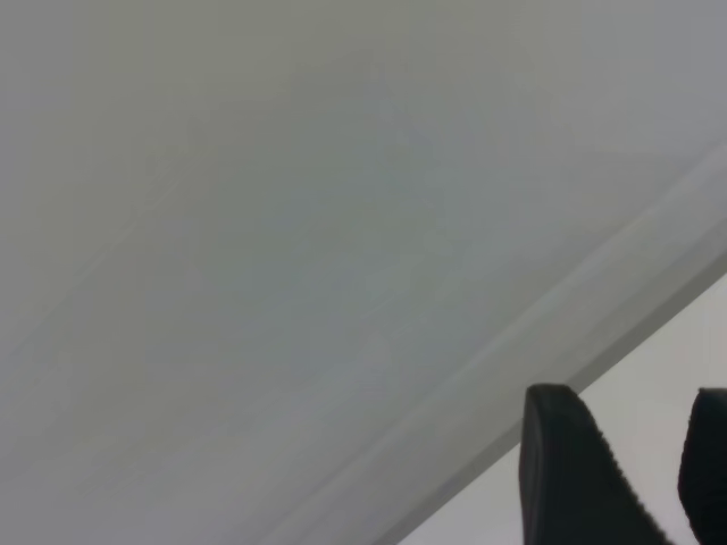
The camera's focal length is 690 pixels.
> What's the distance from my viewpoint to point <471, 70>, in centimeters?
41.1cm
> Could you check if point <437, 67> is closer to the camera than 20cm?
No
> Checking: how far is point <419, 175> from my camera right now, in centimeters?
43.2cm
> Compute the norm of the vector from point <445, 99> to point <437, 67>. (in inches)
0.8in
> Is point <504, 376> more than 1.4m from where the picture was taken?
No
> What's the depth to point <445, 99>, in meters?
0.412m
